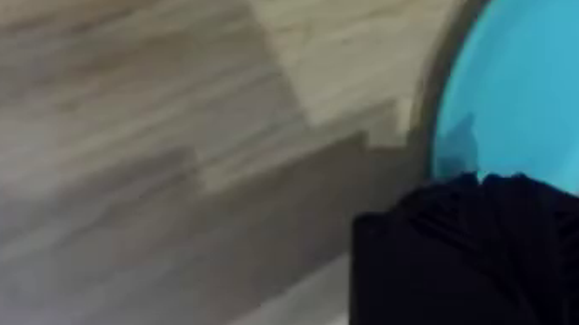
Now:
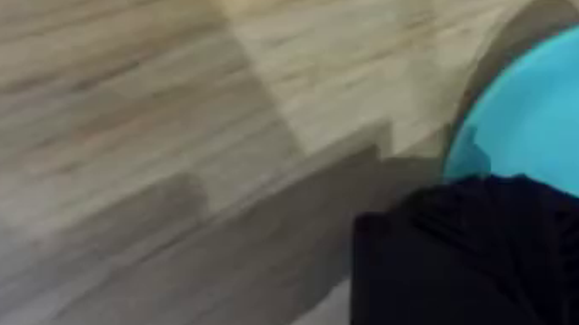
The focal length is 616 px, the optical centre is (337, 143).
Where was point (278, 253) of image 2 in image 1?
[276, 200]
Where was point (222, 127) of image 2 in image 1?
[218, 76]
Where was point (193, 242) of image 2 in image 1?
[191, 184]
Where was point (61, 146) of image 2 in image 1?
[62, 84]
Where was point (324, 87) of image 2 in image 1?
[321, 42]
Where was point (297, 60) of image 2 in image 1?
[292, 14]
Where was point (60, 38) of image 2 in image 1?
out of view
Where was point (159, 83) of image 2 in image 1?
[155, 30]
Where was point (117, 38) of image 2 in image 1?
out of view
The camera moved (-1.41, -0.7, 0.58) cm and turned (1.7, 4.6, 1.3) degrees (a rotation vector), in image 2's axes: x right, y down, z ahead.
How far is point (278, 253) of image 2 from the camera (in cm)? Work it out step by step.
In image 1: (276, 200)
Lens distortion: small
Without the rotation = (276, 200) rotated by (-1.7, -4.6, -1.3) degrees = (227, 221)
Shift in x = 227 − 278 = -51 px
Pixels from centre = 227 − 337 = -110 px
Depth = (focal length × move right − pixels from centre × move ahead) / shift = (616 × (-1.41) − (-110) × 0.58) / (-51) = (-868.56 − (-63.8)) / (-51) = -804.76 / (-51) = 15.8 cm
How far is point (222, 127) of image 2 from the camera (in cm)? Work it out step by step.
In image 1: (218, 76)
Lens distortion: small
Without the rotation = (218, 76) rotated by (-1.7, -4.6, -1.3) degrees = (165, 97)
Shift in x = 165 − 222 = -57 px
Pixels from centre = 165 − 337 = -172 px
Depth = (focal length × move right − pixels from centre × move ahead) / shift = (616 × (-1.41) − (-172) × 0.58) / (-57) = (-868.56 − (-99.76)) / (-57) = -768.8 / (-57) = 13.5 cm
